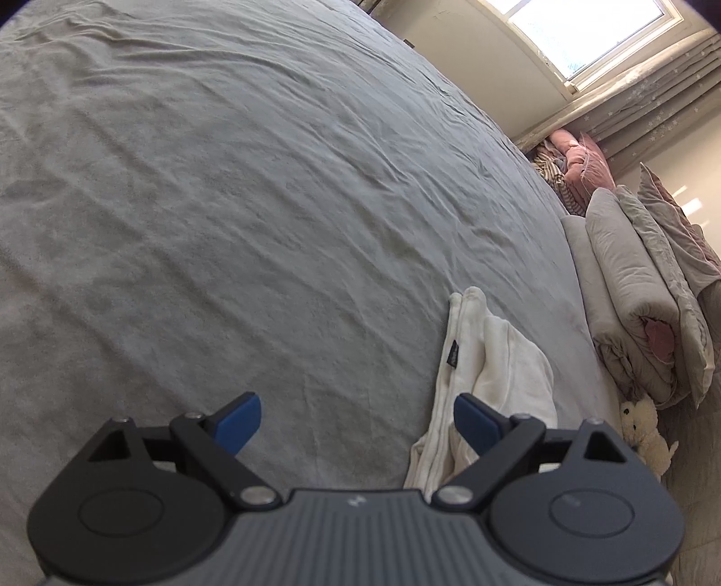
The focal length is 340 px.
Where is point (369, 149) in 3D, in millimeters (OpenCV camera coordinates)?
(17, -204, 375)

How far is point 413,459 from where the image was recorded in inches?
8.99

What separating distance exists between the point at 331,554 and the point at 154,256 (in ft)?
0.624

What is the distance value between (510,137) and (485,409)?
243.3 cm

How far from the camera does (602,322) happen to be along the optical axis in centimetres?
66.9

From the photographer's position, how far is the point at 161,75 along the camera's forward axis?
0.752ft

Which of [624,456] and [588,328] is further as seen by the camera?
[588,328]

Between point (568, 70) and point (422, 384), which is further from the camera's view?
point (568, 70)

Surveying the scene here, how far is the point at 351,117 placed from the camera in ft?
1.299

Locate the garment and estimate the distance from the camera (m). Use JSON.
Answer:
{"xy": [495, 360], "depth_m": 0.292}

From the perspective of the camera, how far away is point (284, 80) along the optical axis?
1.119 ft

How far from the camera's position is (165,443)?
0.082 m

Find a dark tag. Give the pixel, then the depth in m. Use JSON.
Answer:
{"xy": [453, 358], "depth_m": 0.282}

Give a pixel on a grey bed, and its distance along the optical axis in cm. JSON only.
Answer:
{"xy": [225, 203], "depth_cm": 22.2}

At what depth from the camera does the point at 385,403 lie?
23.5 centimetres

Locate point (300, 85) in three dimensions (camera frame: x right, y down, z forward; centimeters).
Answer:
(-7.3, -30.2, 36.0)

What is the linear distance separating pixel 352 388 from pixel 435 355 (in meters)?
0.099

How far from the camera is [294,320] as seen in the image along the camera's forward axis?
0.721ft

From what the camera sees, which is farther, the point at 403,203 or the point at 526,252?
the point at 526,252

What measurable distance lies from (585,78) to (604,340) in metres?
2.158

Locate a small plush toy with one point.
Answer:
(644, 432)
